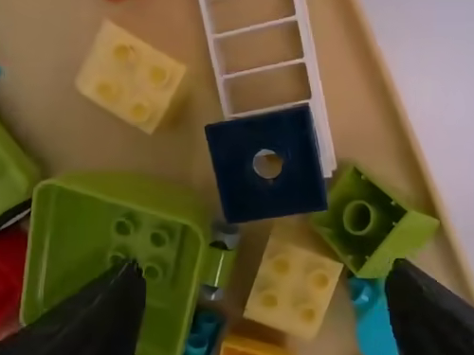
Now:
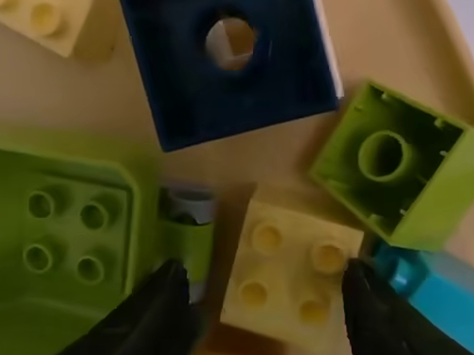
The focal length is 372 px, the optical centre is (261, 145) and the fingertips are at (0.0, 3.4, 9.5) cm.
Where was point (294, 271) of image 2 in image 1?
[295, 288]
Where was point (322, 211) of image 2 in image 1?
[316, 249]
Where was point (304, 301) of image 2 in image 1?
[302, 307]
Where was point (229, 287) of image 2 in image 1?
[251, 294]
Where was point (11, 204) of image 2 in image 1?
[102, 225]
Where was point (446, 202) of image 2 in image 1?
[396, 251]
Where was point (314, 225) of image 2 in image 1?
[310, 260]
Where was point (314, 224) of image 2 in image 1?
[310, 259]
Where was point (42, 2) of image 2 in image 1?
[137, 101]
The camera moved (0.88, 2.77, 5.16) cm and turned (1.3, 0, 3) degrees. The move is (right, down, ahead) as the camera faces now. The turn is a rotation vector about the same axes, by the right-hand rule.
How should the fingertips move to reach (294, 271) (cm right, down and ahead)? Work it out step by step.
Same point in image 1: (295, 288)
Lens distortion: small
With the camera's turn undone = (295, 288) rotated by (-1.3, 0, -3) degrees = (303, 296)
Shift in y = 296 - 271 = 25 px
Pixels from centre = 296 - 145 = 151 px
Depth = (focal length * move down - pixels from centre * move ahead) / shift = (372 * 2.77 - 151 * 5.16) / 25 = (1030.44 - 779.16) / 25 = 251.28 / 25 = 10.1 cm
Right of the camera = (x - centre x) * depth / focal length = (294 - 261) * 10.1 / 372 = 0.9 cm
Down from the camera = (y - centre y) * depth / focal length = (271 - 145) * 10.1 / 372 = 3.4 cm
From the fingertips = (right, down, depth) - fingertips = (0.9, 3.4, 10.1) - (0.0, 3.4, 9.5) = (0.9, 0.0, 0.6) cm
Between the fingers? yes
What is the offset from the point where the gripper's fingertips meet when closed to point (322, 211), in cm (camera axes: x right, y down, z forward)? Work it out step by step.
Same point in image 1: (316, 249)
Lens distortion: small
With the camera's turn undone = (316, 249) rotated by (-1.3, 0, -3) degrees = (322, 255)
Shift in y = 255 - 211 = 44 px
Pixels from centre = 255 - 145 = 110 px
Depth = (focal length * move down - pixels from centre * move ahead) / shift = (372 * 2.77 - 110 * 5.16) / 44 = (1030.44 - 567.6) / 44 = 462.84 / 44 = 10.5 cm
Right of the camera = (x - centre x) * depth / focal length = (322 - 261) * 10.5 / 372 = 1.7 cm
Down from the camera = (y - centre y) * depth / focal length = (211 - 145) * 10.5 / 372 = 1.9 cm
From the fingertips = (right, down, depth) - fingertips = (1.7, 1.9, 10.5) - (0.0, 3.4, 9.5) = (1.7, -1.5, 1.0) cm
Between the fingers? no
